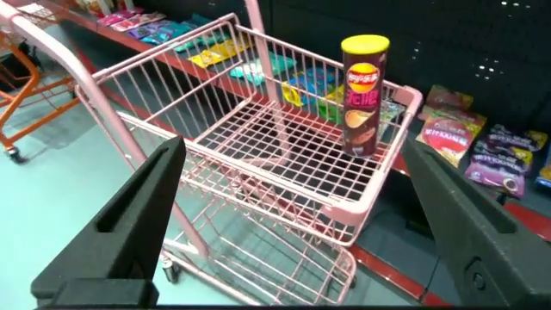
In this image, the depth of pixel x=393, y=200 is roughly 107.1 cm.
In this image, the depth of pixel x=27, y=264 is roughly 109.1 cm.
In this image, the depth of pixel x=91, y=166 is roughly 145.5 cm.
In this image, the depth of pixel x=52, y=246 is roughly 114.4 cm.
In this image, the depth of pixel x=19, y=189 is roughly 136.8 cm.
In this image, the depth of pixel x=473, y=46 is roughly 73.3 cm.
